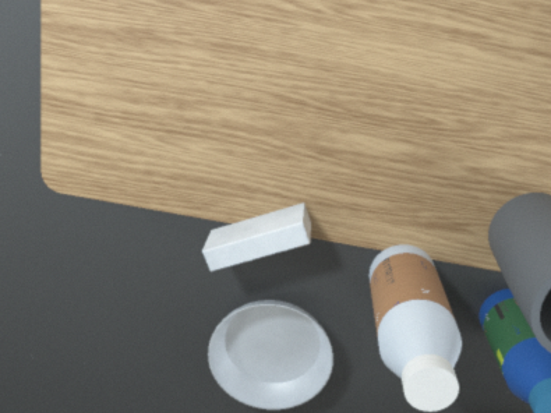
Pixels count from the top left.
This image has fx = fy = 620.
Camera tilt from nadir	20°
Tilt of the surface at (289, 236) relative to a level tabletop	0°
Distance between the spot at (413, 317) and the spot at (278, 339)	16.1cm
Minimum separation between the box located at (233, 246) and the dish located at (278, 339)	4.3cm
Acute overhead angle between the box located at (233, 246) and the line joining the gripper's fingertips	20°
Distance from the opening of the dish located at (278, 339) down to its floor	2.2cm
